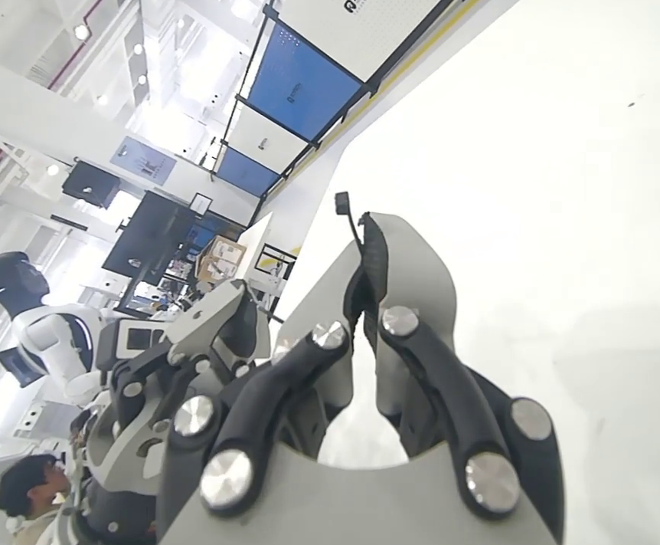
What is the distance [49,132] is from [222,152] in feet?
6.782

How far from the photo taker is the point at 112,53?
5369mm

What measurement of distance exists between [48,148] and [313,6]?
4035 mm

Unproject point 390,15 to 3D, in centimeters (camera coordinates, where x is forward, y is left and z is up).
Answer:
(213.0, -41.7, 171.2)

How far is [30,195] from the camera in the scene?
5529 mm

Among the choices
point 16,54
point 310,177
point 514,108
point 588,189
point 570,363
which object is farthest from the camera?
point 16,54

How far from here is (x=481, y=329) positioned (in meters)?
0.221

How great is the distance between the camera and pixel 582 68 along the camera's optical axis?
8.52 inches

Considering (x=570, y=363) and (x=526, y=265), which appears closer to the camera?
(x=570, y=363)

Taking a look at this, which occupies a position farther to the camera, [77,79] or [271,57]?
[77,79]

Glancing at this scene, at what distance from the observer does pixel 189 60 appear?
5693 millimetres

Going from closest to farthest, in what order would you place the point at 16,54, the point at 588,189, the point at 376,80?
the point at 588,189 → the point at 376,80 → the point at 16,54

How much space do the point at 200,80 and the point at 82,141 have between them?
7.041 feet

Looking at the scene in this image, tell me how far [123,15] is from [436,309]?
711.3cm

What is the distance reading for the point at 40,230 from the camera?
5.609 meters

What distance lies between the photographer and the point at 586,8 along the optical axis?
0.232m

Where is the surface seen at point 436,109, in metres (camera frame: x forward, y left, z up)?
(0.399, -0.135, 0.202)

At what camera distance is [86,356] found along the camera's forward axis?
1470 millimetres

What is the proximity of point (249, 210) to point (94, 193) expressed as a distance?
2084mm

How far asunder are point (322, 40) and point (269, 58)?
0.602 m

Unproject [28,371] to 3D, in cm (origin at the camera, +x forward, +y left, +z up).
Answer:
(156.0, 118.5, -38.5)

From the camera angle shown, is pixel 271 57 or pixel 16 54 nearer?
pixel 271 57

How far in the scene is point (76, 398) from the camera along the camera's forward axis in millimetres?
1361
